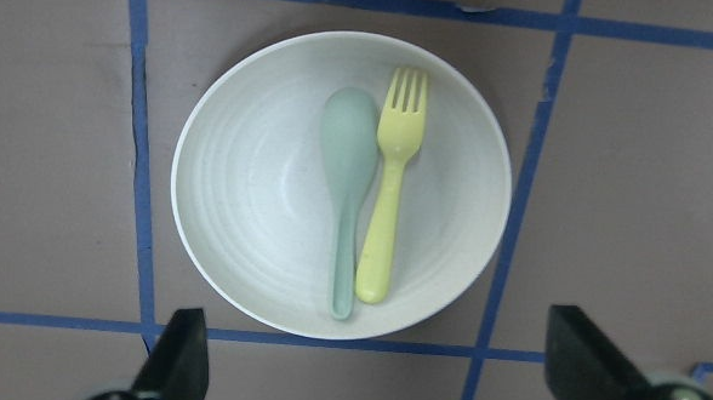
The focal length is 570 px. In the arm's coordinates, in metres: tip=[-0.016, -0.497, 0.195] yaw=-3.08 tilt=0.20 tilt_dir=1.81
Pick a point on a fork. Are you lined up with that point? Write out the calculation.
Fork: pixel (401, 123)
Going straight down, the gripper lands at: (349, 124)
Error right in the image: about 0.029 m
Error up in the image: about 0.002 m
Image right, in the arm's axes = (cos(yaw), sin(yaw)) = (cos(-3.08), sin(-3.08)) = (-0.998, -0.062)
Image up, in the arm's axes = (-sin(yaw), cos(yaw)) = (0.062, -0.998)
Move = error right * image right + error up * image up = 0.029 * (-0.998, -0.062) + 0.002 * (0.062, -0.998) = (-0.029, -0.004) m
New position = tip + move = (-0.016, -0.497) + (-0.029, -0.004) = (-0.045, -0.501) m
Length of the move = sqrt((-0.029)^2 + (-0.004)^2) = 0.029 m
Lined up (within 0.02 m)? 0.029 >= 0.02, so no
